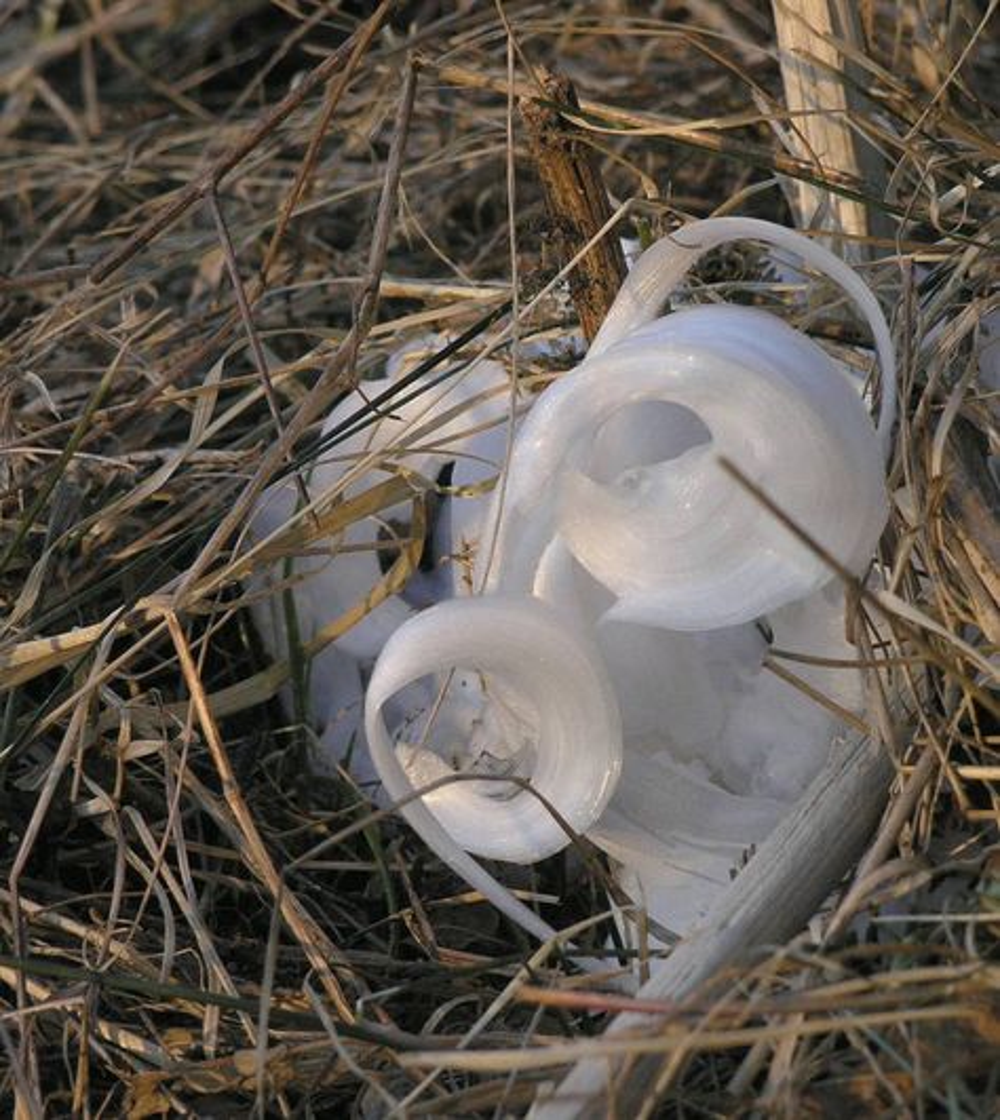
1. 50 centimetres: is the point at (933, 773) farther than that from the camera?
No
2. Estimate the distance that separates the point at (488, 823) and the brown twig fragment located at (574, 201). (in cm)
9.6 centimetres
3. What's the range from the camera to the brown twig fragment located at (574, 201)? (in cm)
40.7 centimetres
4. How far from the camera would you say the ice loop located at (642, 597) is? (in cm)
36.9 centimetres
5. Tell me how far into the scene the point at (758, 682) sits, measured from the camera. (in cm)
39.0 centimetres
